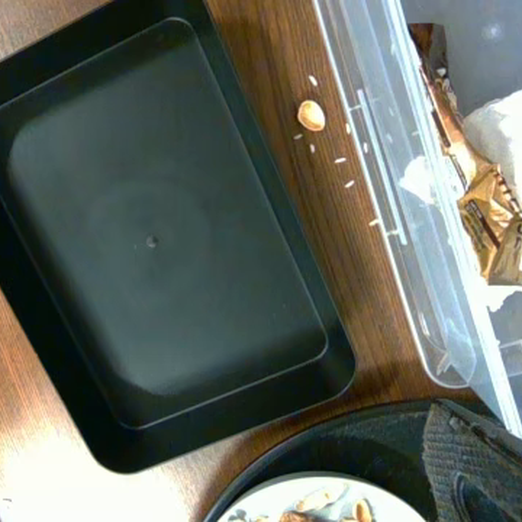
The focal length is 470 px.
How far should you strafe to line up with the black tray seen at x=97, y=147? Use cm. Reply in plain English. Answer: The left/right gap between the gripper fingers and the black tray seen at x=97, y=147 measures 6.8 cm left.
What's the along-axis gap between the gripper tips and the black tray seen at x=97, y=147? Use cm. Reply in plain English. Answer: The forward offset of the black tray seen at x=97, y=147 from the gripper's fingertips along the gripper's pointing direction is 24.5 cm.
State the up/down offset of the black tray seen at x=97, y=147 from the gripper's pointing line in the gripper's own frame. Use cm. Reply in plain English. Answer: The TCP, moving up or down in the tool frame to center on the black tray seen at x=97, y=147, needs to go 0.3 cm up.
